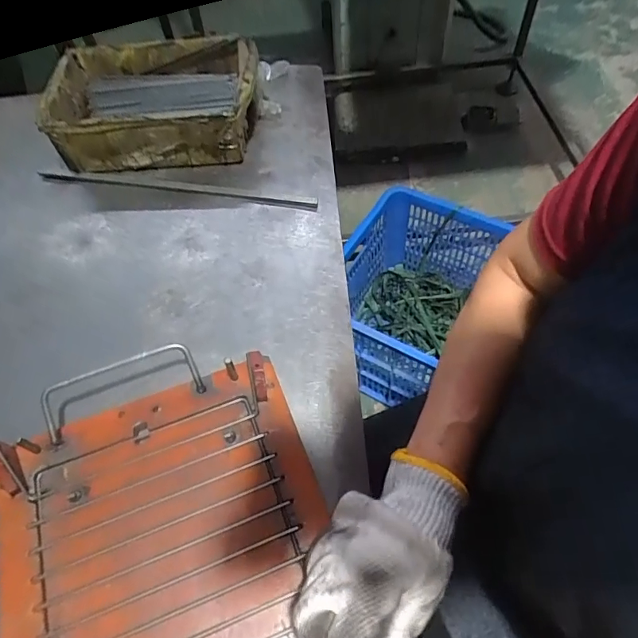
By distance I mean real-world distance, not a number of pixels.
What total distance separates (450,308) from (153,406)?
91.9 centimetres

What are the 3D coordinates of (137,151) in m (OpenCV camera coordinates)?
(-0.220, -0.203, 0.578)

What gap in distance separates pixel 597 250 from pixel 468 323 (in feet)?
0.406

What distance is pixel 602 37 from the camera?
1640 millimetres

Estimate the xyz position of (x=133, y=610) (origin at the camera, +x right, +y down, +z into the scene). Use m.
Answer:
(-0.134, 0.210, 0.344)

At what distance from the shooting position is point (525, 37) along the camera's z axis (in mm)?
1549

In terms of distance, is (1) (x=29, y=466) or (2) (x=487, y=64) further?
(2) (x=487, y=64)

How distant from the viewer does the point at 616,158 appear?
269mm

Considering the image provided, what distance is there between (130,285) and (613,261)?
17.36 inches

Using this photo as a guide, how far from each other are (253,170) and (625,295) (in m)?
0.450

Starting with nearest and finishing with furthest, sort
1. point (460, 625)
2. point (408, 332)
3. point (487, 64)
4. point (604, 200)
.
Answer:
point (604, 200) < point (460, 625) < point (408, 332) < point (487, 64)

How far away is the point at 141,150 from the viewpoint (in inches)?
22.72

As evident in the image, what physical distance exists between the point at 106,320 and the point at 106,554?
0.222 meters

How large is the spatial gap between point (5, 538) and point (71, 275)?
26.4 cm

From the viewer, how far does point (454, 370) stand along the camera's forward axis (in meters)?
0.375

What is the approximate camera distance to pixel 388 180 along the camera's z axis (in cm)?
156.4

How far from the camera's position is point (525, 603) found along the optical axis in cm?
32.4

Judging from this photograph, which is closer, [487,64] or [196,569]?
[196,569]

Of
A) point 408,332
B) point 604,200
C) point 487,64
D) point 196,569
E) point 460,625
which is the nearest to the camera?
point 604,200

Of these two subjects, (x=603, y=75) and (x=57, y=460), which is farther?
(x=603, y=75)

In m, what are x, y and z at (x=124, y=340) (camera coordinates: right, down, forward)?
(-0.193, 0.021, 0.474)

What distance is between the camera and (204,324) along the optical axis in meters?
0.487

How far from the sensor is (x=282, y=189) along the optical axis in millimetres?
588
